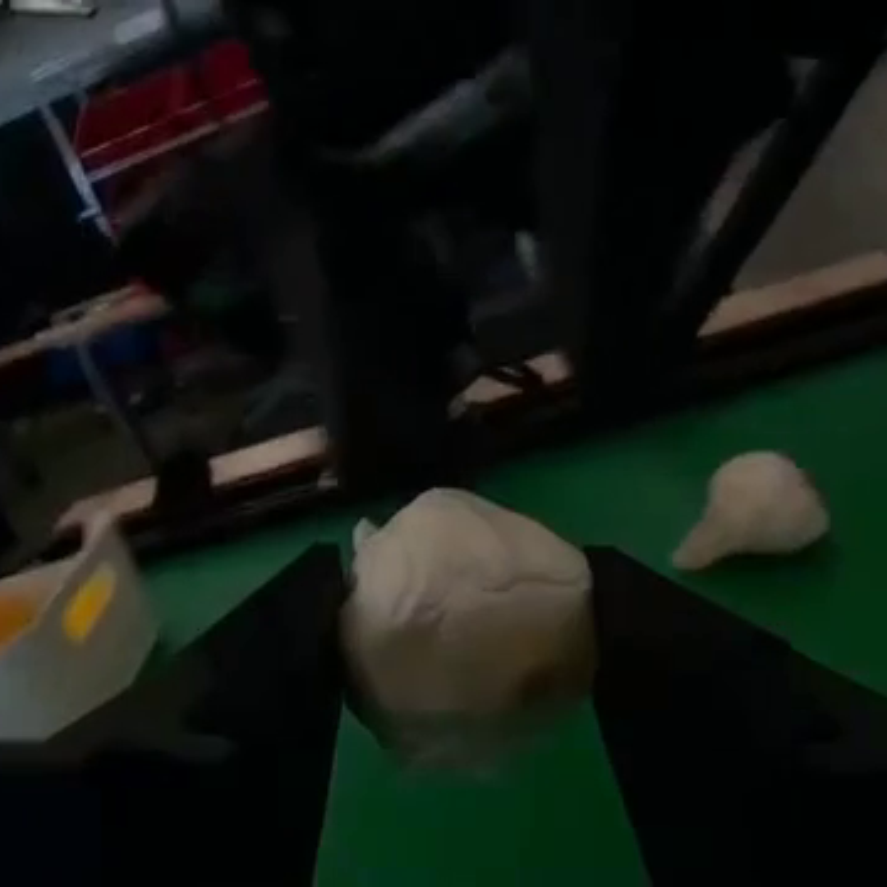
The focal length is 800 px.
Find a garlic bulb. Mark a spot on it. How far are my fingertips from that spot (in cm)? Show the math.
Where the fingertips would meet: pixel (476, 589), depth: about 11.0 cm
Garlic bulb: pixel (466, 614), depth: about 9.5 cm
Forward = object depth - fingertip depth = 9.5 - 11.0 = -1.5 cm
Right of the fingertips: about -0.2 cm
Down from the fingertips: about 0.1 cm
Total distance = sqrt(forward^2 + right^2 + down^2) = sqrt((-1.5)^2 + (-0.2)^2 + 0.1^2) = 1.5 cm
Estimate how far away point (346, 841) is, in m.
0.306
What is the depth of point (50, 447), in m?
3.128
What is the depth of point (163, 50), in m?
2.980
